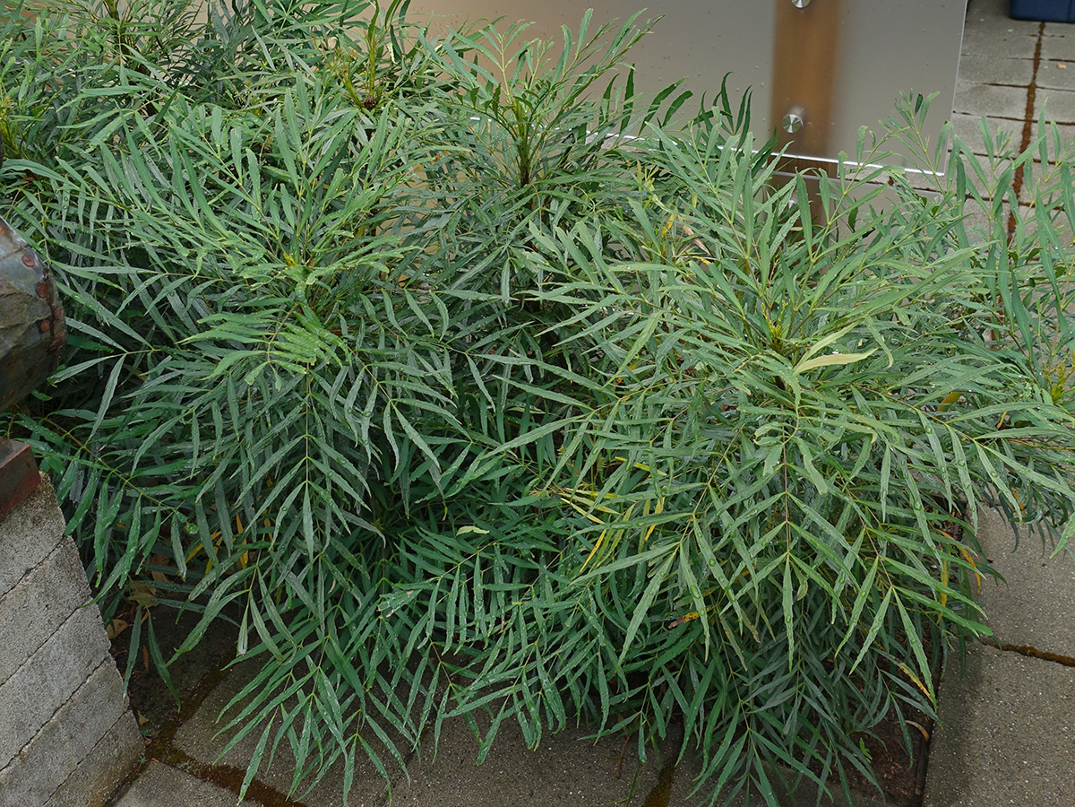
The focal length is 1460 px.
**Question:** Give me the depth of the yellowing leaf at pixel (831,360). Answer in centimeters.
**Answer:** 210.1 centimeters.

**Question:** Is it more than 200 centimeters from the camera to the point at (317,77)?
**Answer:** Yes.

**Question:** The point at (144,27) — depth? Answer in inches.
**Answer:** 113.2 inches.

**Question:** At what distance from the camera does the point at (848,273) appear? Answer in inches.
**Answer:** 88.2 inches.

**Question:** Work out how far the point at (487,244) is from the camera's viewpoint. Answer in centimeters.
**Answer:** 252.9 centimeters.

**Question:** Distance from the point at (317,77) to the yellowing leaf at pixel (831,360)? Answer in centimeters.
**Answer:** 116.3 centimeters.

